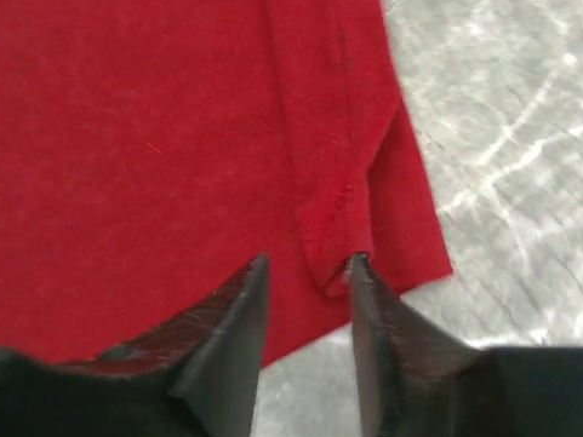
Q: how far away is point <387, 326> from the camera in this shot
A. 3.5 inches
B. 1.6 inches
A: A.
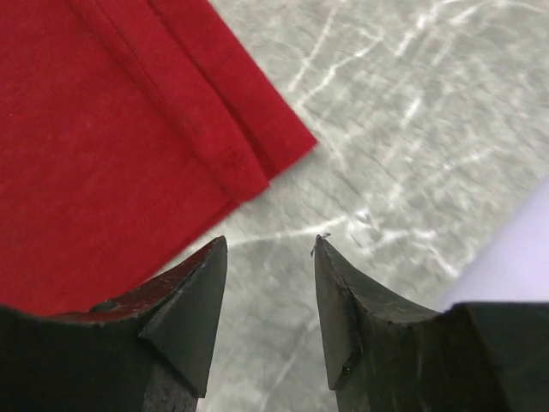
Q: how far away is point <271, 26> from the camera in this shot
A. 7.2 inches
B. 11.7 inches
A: A.
